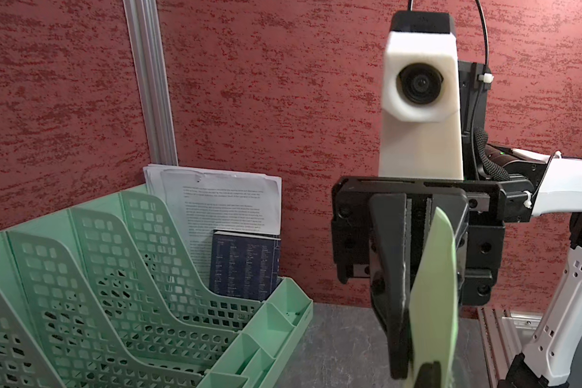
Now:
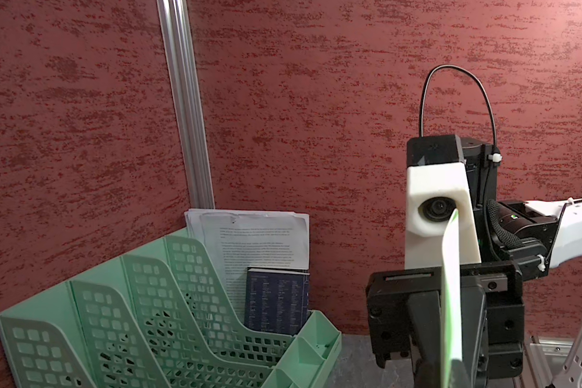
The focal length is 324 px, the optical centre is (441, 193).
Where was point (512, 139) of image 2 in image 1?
[496, 112]
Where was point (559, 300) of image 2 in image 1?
[533, 276]
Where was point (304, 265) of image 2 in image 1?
[275, 231]
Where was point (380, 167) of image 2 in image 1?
[359, 132]
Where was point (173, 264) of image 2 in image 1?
[129, 222]
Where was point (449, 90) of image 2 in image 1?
hidden
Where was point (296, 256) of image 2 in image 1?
[266, 220]
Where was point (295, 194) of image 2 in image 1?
[266, 155]
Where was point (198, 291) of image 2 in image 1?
[158, 252]
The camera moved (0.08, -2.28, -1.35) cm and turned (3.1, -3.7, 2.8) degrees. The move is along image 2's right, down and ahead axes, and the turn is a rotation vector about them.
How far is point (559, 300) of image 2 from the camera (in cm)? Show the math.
Same point in image 1: (533, 276)
Lens distortion: small, but non-square pixels can throw off triangulation
Depth ≈ 81.5 cm
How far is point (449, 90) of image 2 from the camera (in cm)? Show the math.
Same point in image 1: hidden, so can't triangulate
Depth ≈ 68.5 cm
